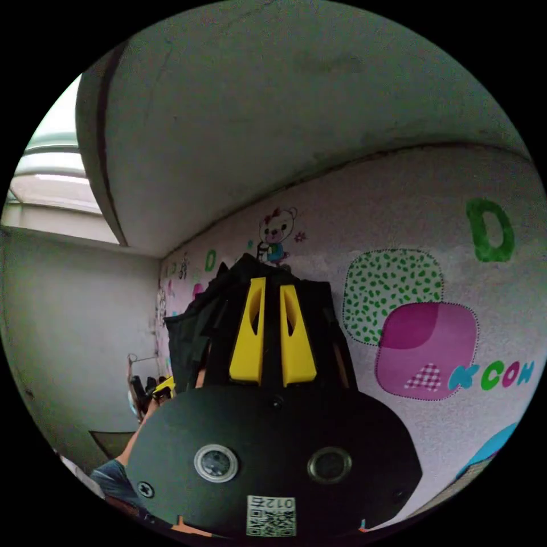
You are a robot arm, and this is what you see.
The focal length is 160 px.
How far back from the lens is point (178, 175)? 275 mm
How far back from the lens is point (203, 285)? 569 mm
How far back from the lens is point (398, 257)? 170 mm
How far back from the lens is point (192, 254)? 707 mm
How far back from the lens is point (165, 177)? 272 mm
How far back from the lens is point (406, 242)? 163 mm
